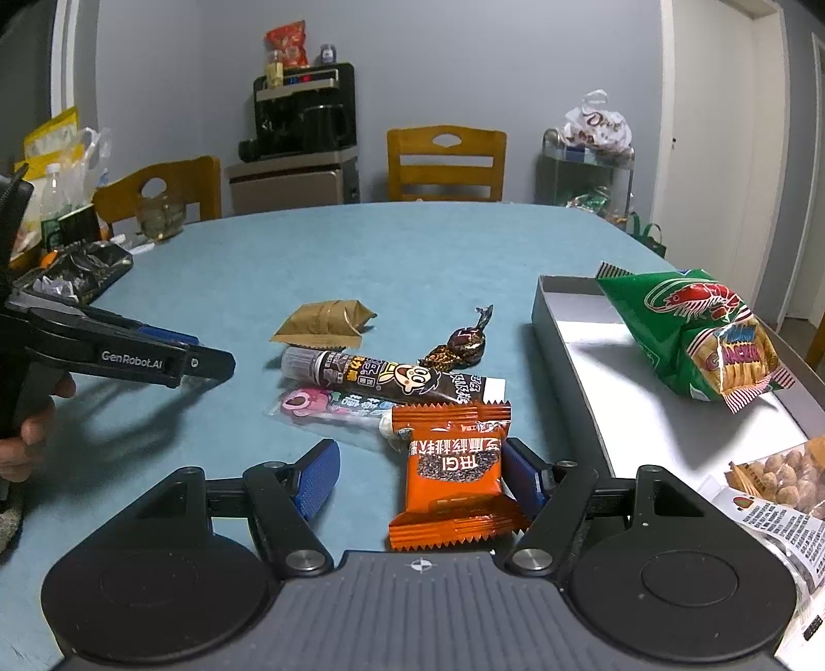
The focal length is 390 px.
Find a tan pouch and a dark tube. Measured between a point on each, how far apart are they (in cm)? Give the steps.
Tan pouch: at (323, 322), depth: about 24.7 cm
Dark tube: at (387, 377), depth: about 21.4 cm
Gap in the image plane: about 5.6 cm
Depth gap = 24.7 - 21.4 = 3.3 cm
Distance = sqrt(gap in the image plane^2 + depth gap^2) = sqrt(5.6^2 + 3.3^2) = 6.5 cm
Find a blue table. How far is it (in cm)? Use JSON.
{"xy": [361, 248], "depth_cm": 45.8}
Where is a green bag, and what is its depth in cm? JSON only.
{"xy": [696, 335], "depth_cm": 17.7}
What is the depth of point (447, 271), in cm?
38.6
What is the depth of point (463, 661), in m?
0.04
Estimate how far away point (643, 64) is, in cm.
109.0
